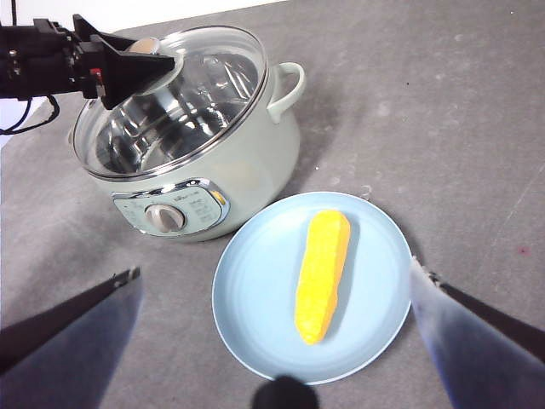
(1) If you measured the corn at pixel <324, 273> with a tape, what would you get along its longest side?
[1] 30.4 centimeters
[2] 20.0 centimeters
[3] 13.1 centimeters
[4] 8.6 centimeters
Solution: [3] 13.1 centimeters
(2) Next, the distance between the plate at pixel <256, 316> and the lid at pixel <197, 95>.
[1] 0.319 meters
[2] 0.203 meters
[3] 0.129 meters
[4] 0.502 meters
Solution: [1] 0.319 meters
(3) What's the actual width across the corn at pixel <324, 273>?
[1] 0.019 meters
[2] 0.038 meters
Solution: [2] 0.038 meters
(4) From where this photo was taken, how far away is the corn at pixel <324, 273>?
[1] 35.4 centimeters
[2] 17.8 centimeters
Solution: [1] 35.4 centimeters
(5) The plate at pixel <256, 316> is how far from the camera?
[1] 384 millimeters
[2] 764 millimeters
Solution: [1] 384 millimeters
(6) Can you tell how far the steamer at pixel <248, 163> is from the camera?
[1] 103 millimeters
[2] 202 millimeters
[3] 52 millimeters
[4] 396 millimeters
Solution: [4] 396 millimeters
